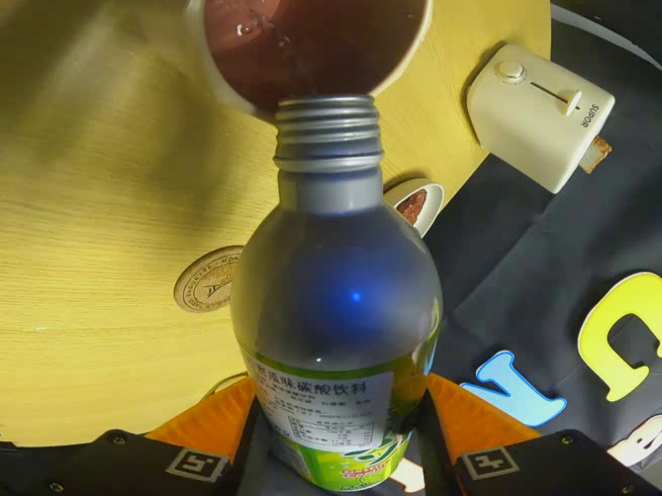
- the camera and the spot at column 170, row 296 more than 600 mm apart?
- no
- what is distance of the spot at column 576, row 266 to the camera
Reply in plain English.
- 550 mm from the camera.
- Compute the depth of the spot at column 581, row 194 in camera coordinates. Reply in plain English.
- Looks like 544 mm.
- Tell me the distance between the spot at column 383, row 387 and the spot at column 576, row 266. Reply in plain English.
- My estimate is 677 mm.
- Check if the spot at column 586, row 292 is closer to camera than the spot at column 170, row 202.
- no
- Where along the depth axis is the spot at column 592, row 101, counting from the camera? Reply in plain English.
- Maybe 242 mm.
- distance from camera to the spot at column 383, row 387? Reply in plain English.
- Approximately 86 mm.
